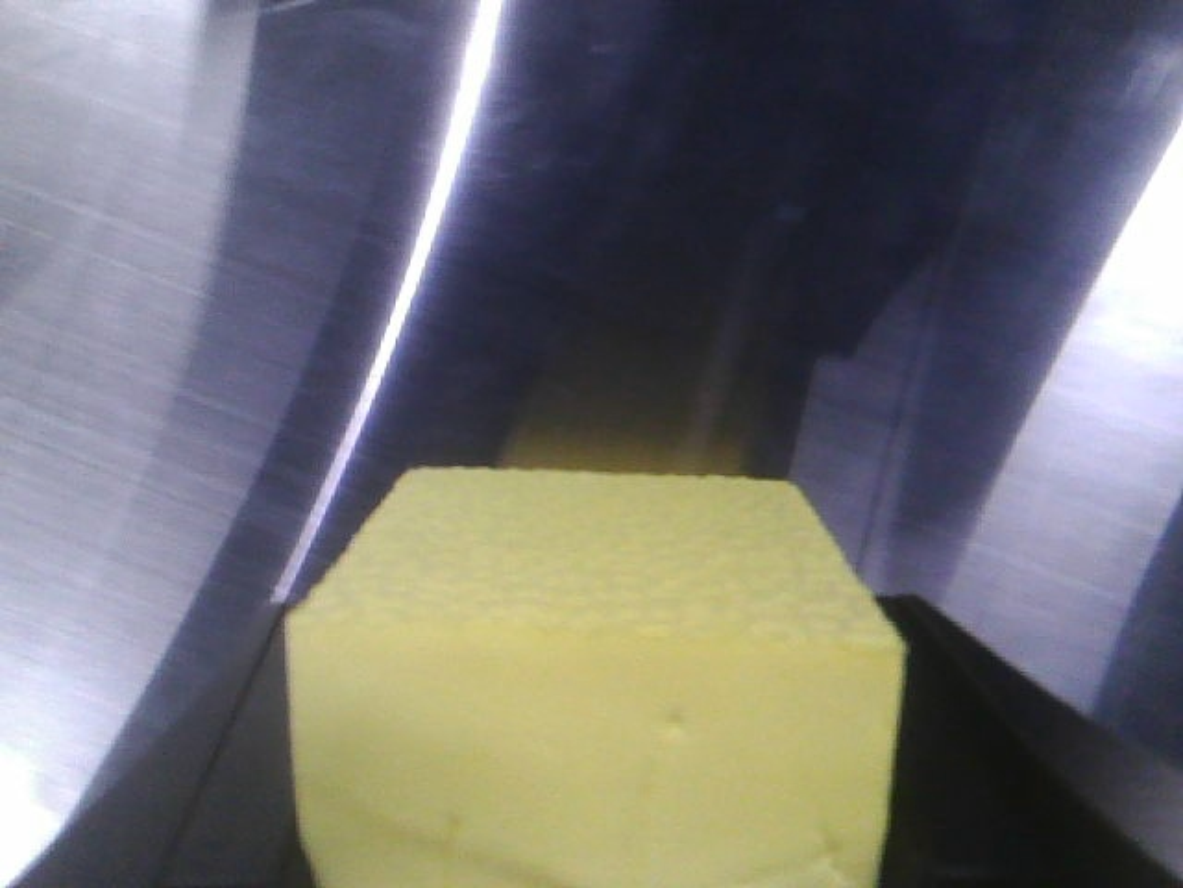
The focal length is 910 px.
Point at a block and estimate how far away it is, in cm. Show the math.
Location: (592, 687)
Opposite edges: (287, 676), (902, 676)
Span in pixels = 902 - 287 = 615 px
True span ~ 4.7 cm
Depth = focal length * true span / span in pixels = 910 * 4.7 / 615 = 7.0 cm
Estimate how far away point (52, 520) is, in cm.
16.8
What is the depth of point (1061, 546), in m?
0.15
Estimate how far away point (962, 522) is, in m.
0.15
